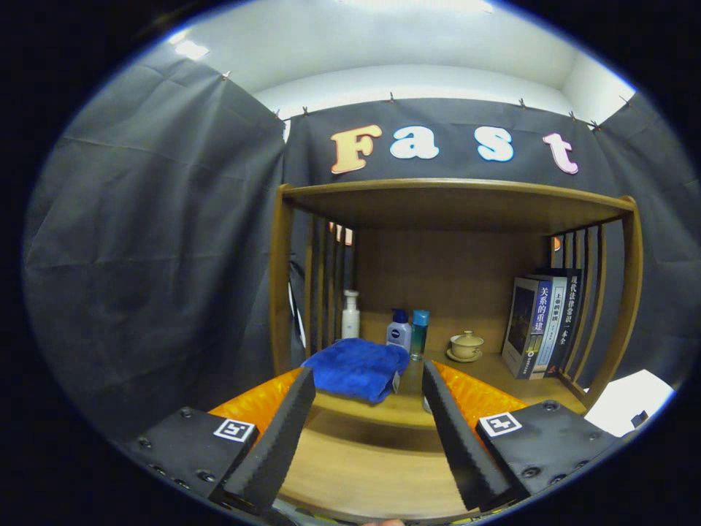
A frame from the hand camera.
Query: What depth would a depth sensor at the camera report for the blue-capped lotion bottle at (399, 329) (inches)? Digits only.
Result: 21.9
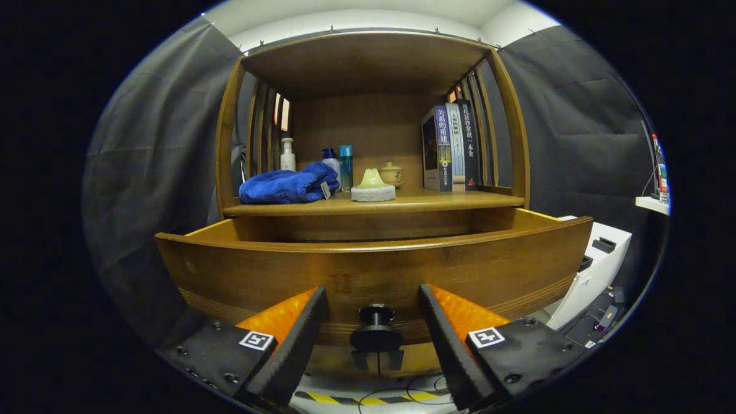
Query: What depth would a depth sensor at the camera report for the spot at (349, 106) (inches)? Digits only.
Result: 24.5
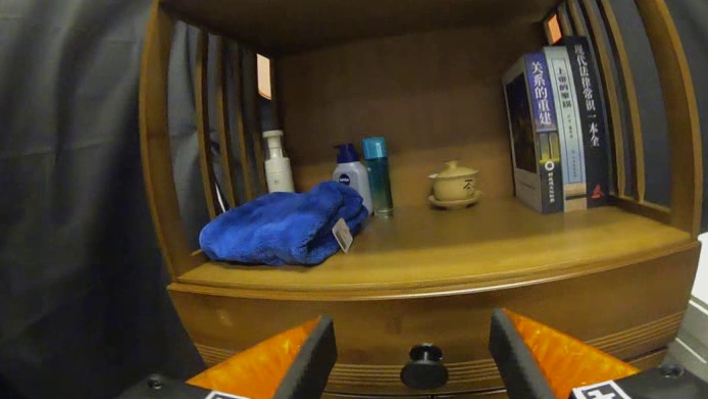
Query: What depth would a depth sensor at the camera report for the drawer knob at (423, 366) (inches)? Digits only.
Result: 8.6
